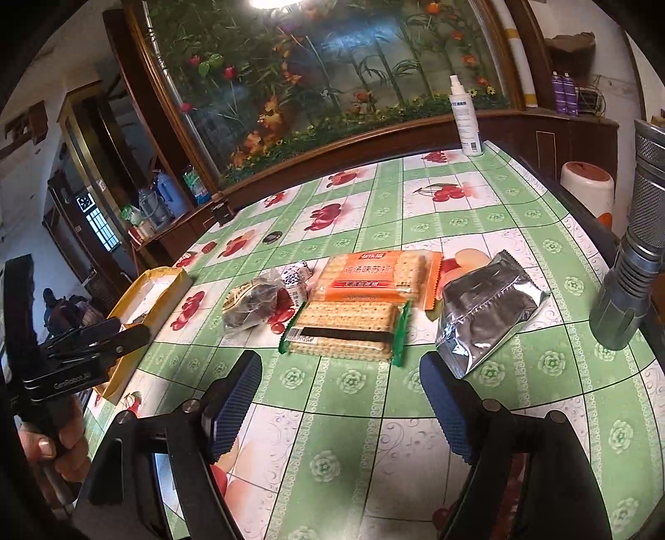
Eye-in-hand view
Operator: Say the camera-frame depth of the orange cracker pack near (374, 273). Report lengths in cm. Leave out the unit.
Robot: 23.2
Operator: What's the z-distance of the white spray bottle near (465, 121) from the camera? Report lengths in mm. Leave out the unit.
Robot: 376
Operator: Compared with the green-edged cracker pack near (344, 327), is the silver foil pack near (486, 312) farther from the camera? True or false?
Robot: false
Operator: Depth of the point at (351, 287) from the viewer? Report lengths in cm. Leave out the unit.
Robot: 23.0
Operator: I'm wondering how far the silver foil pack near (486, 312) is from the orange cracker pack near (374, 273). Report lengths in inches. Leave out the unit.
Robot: 4.3
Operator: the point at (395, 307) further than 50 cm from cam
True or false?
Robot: false
